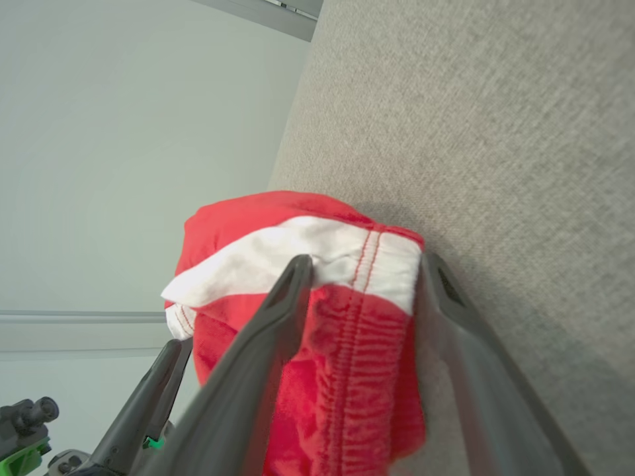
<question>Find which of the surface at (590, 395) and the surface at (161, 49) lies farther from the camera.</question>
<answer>the surface at (161, 49)</answer>
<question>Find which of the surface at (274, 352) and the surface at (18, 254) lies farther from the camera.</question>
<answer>the surface at (18, 254)</answer>
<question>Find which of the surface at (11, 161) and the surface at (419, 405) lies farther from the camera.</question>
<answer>the surface at (11, 161)</answer>
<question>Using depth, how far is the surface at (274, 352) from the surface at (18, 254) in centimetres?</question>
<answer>101.5cm</answer>
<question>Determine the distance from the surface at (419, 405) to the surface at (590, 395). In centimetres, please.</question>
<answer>5.6cm</answer>
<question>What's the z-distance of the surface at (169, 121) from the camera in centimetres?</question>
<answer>66.2cm</answer>
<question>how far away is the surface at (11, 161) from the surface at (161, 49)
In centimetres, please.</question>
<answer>38.2cm</answer>
